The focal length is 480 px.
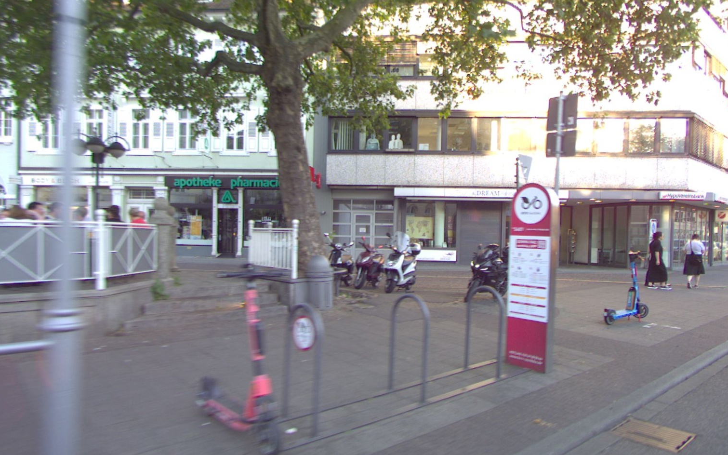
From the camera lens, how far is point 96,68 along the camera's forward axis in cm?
205

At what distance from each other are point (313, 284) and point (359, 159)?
47.2ft

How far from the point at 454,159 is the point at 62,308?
18394mm

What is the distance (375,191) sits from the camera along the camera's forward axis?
22776mm

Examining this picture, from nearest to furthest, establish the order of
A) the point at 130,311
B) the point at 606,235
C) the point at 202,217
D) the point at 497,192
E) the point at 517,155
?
the point at 130,311 → the point at 517,155 → the point at 497,192 → the point at 606,235 → the point at 202,217

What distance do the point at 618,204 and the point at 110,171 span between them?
26.4 m

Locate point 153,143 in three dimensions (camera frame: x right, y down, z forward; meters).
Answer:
(-10.26, -3.95, 23.05)

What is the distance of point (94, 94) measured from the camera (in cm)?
206

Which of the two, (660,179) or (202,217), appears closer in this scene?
(660,179)

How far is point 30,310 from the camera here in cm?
544

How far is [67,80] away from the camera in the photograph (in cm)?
201

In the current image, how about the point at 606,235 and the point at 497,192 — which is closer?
the point at 497,192

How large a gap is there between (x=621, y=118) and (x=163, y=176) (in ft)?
72.6

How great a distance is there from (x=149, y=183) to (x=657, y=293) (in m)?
21.2

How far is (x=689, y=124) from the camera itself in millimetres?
21607

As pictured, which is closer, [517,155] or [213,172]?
[517,155]

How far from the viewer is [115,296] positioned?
6.18 meters

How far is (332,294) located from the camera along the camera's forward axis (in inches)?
330

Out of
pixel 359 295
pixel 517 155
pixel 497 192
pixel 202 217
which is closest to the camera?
pixel 359 295

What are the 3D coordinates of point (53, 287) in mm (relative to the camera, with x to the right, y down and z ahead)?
(-4556, 847, 6832)

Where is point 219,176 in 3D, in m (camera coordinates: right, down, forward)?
(-6.97, -2.38, 22.83)

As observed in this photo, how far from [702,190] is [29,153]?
31116 millimetres

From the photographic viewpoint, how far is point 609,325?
808cm
